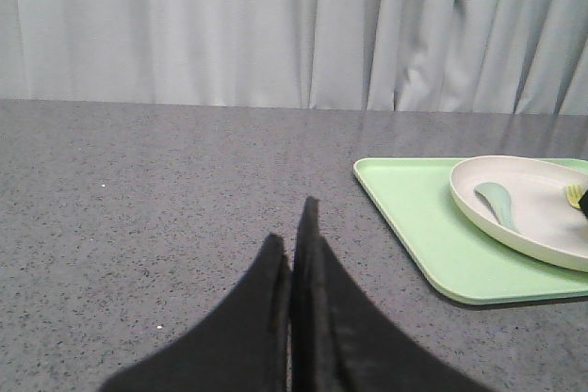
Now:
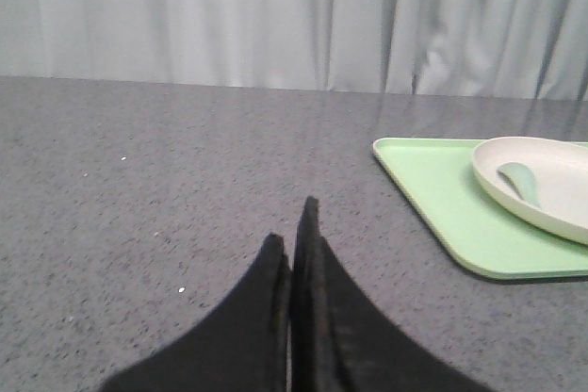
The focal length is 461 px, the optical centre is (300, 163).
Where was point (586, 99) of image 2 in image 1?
[563, 113]
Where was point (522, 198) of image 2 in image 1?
[498, 219]
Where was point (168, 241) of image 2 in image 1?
[146, 274]
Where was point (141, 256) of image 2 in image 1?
[119, 291]
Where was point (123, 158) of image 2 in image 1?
[103, 185]
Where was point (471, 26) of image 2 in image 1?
[450, 44]
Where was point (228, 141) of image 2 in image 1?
[209, 165]
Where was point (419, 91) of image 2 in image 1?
[400, 108]
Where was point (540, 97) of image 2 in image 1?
[518, 112]
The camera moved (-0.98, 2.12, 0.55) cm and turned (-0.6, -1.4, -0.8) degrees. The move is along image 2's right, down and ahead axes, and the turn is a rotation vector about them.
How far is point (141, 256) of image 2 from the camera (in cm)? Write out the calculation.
Match in image 1: (119, 291)
Lens distortion: small
Corrected for the turn = (119, 291) rotated by (0.6, 1.4, 0.8) degrees = (131, 282)
Disparity in y = 282 − 256 = 26 px
Pixels from centre = 282 − 163 = 119 px
Depth = (focal length × move down − pixels from centre × move ahead) ÷ disparity = (461 × 2.12 − 119 × 0.55) ÷ 26 = (977.32 − 65.45) ÷ 26 = 911.87 ÷ 26 = 35.1 cm
